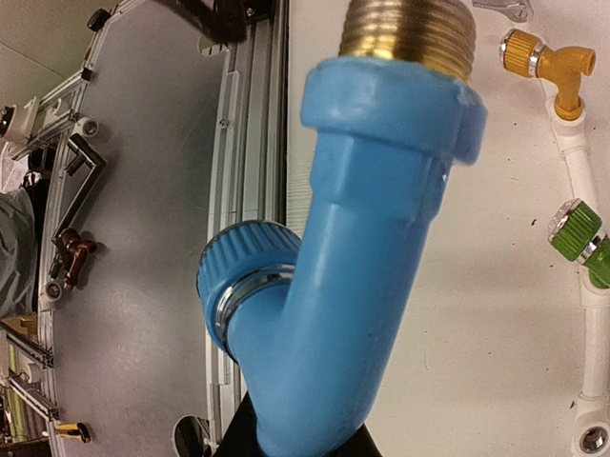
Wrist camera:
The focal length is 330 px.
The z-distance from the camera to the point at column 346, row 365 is 4.8 centimeters.
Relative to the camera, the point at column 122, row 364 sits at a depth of 42.4 centimeters.
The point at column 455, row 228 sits 29.4 centimeters from the camera.
